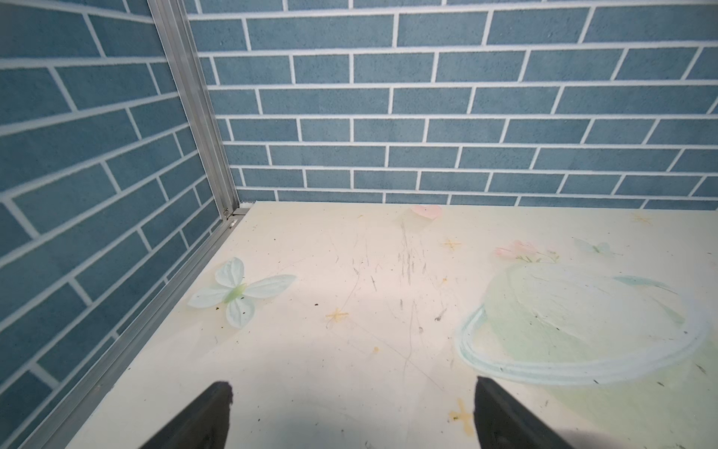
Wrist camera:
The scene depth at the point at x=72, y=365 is 26.0 cm.
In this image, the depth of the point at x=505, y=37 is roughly 34.7 cm.
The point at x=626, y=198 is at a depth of 44.9 cm.
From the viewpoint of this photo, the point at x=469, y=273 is 31.1 cm away.
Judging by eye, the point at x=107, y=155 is 28.9 cm from the camera.
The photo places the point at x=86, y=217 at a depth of 26.9 cm.
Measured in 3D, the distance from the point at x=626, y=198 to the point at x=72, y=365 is 82.8 cm.
